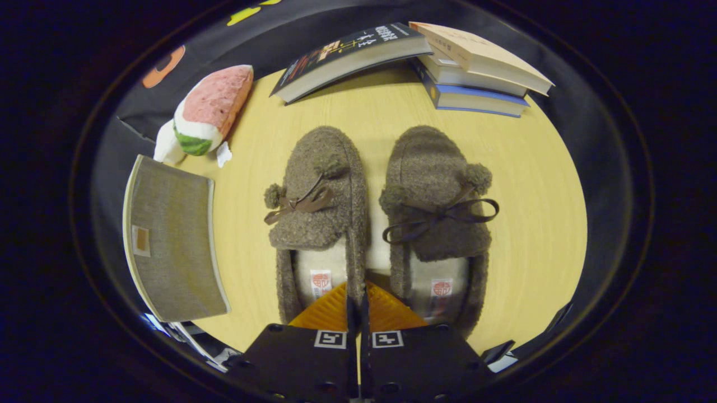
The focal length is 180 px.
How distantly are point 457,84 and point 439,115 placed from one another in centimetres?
6.5

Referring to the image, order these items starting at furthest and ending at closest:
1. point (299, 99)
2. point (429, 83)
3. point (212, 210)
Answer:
point (299, 99) → point (212, 210) → point (429, 83)

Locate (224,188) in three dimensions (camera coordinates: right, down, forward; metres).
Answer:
(-0.237, -0.032, 0.239)

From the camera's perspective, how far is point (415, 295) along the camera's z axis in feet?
0.403

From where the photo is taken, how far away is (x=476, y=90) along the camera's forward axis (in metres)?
0.165

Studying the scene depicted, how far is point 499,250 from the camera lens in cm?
14.9

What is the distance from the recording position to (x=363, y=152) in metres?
0.211

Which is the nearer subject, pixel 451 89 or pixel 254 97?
pixel 451 89

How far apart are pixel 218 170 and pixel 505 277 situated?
485 millimetres

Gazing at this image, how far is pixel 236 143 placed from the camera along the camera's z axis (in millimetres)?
262

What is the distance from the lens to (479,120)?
0.198 meters

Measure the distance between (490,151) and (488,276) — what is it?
0.572ft

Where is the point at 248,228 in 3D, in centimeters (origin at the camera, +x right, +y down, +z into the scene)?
(-15.9, 3.8, 21.0)

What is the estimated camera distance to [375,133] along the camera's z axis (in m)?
0.217

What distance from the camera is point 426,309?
117 millimetres

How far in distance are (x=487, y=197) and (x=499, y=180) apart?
3.5 centimetres

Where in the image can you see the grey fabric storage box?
(174, 241)

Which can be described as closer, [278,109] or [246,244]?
[246,244]
